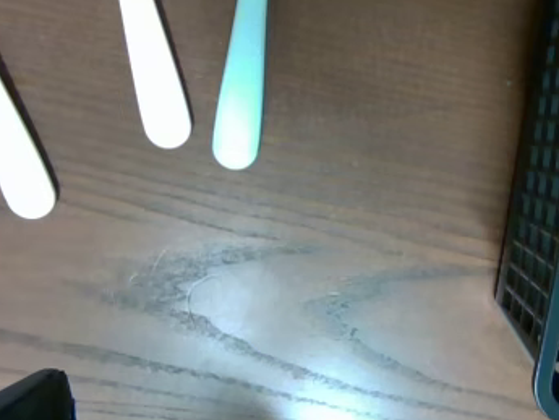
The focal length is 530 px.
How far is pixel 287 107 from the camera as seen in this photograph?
265 mm

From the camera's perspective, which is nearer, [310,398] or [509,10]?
[509,10]

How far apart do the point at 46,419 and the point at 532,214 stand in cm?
21.4

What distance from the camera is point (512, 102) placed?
0.26 m

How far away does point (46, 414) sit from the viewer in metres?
0.09

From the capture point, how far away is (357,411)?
0.29 meters

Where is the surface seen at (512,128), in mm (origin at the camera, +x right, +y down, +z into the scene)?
(122, -43, 262)

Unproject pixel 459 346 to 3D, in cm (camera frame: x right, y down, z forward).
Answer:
(10.1, 7.6, 28.3)

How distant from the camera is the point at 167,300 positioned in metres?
0.28

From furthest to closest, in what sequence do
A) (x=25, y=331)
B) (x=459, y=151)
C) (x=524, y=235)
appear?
(x=25, y=331) > (x=459, y=151) > (x=524, y=235)

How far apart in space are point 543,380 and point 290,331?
133 millimetres

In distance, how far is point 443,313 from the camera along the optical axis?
280mm

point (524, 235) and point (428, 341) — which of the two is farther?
point (428, 341)

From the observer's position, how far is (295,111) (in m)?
0.27

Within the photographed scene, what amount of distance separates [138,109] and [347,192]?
0.11 m

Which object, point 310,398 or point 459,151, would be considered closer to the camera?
point 459,151

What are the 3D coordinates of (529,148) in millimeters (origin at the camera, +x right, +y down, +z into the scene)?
(125, -31, 248)

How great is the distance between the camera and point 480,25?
253 mm

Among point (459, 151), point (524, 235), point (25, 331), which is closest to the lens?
point (524, 235)

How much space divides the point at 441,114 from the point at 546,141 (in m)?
0.06

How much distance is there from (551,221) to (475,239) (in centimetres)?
6.2

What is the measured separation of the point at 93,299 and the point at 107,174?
65 mm

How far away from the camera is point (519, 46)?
0.25 m
